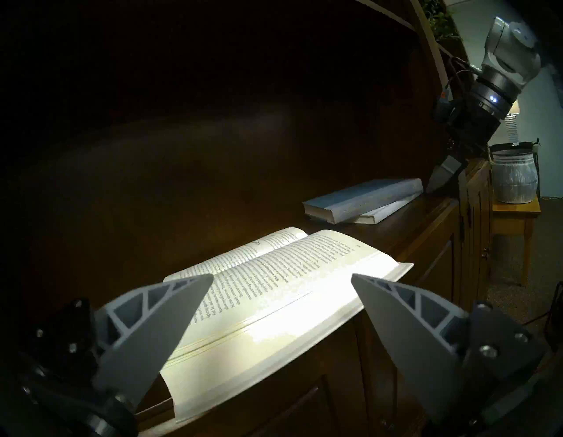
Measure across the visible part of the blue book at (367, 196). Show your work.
Real span: about 29.0 cm
Edges: (310, 215), (420, 180)
Span in pixels = sqrt((420 - 310)^2 + (215 - 180)^2) = 115 px
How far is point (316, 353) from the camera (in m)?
0.205
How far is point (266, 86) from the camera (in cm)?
49.9
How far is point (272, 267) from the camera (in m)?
0.229
